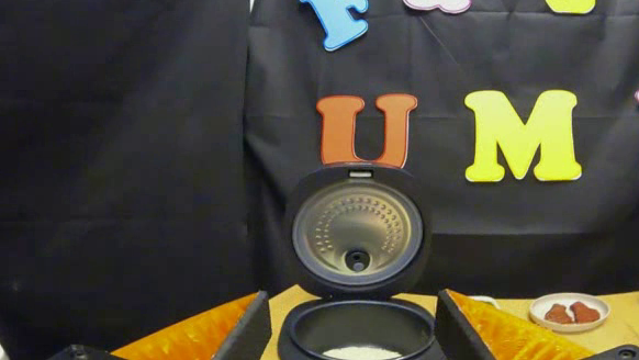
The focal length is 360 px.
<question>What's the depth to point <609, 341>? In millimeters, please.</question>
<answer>~449 millimeters</answer>
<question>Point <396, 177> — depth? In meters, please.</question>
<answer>~0.475 meters</answer>
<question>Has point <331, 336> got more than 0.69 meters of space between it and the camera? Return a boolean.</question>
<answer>False</answer>
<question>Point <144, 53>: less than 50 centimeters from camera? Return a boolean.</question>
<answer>False</answer>
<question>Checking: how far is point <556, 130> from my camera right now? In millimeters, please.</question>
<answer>~830 millimeters</answer>
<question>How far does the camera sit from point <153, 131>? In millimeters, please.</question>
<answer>~937 millimeters</answer>
